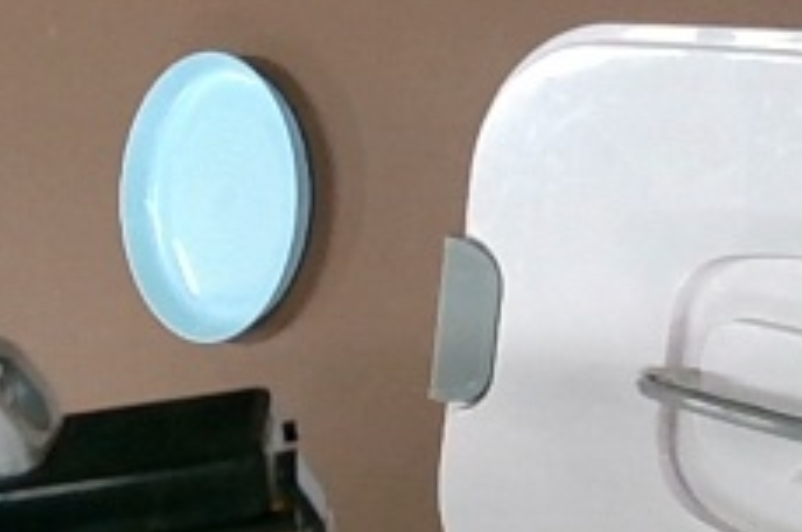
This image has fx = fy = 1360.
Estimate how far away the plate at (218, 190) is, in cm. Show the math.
True size ≈ 18.0 cm
Edges: (215, 54), (215, 341)
Apparent size = 341 - 54 = 287 px
Distance = focal length × true size / apparent size = 1360 × 18.0 / 287 = 85.3 cm
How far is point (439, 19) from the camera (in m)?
0.747
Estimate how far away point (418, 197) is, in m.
0.753
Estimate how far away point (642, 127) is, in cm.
46.9
